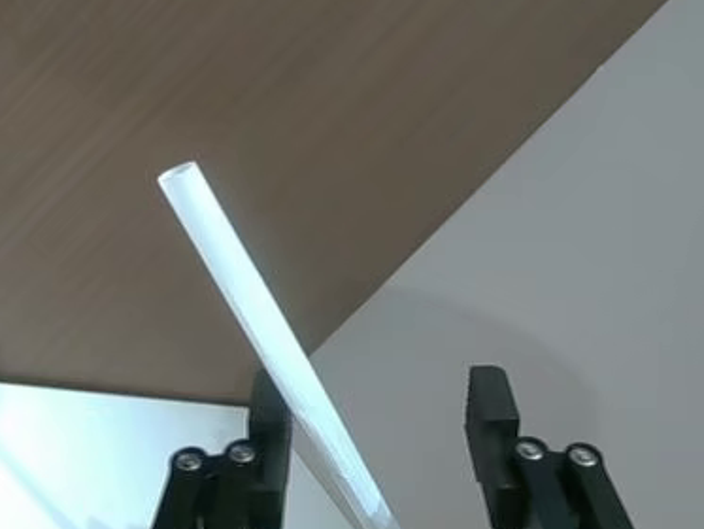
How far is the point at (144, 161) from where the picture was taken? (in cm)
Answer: 41.9
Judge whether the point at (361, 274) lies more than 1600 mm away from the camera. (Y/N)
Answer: N
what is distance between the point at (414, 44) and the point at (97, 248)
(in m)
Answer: 0.245
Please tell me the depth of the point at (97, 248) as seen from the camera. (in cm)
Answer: 44.9
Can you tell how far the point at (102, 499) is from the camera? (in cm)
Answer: 47.6
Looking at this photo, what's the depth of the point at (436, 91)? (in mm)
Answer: 565
